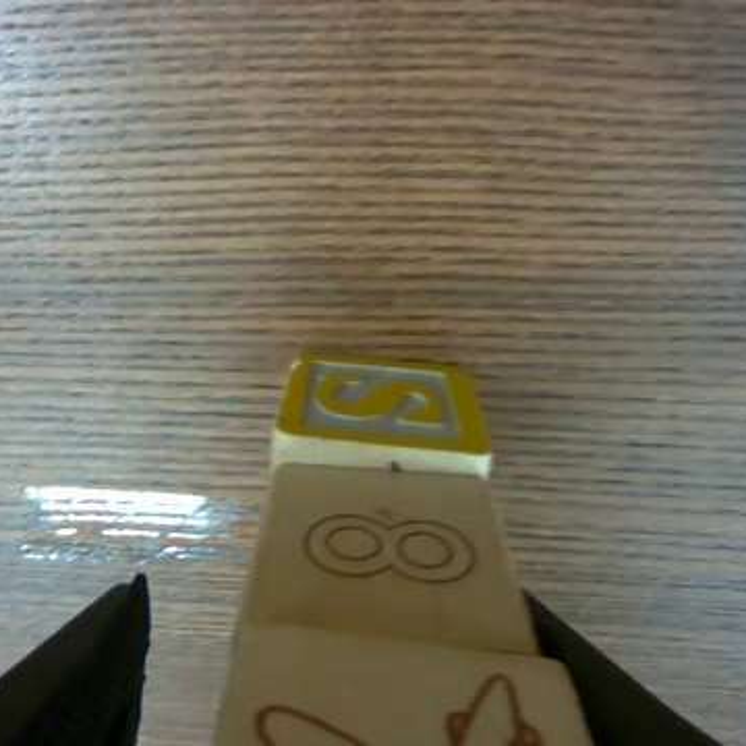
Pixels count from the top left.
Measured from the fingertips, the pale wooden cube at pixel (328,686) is 3.6 cm away.
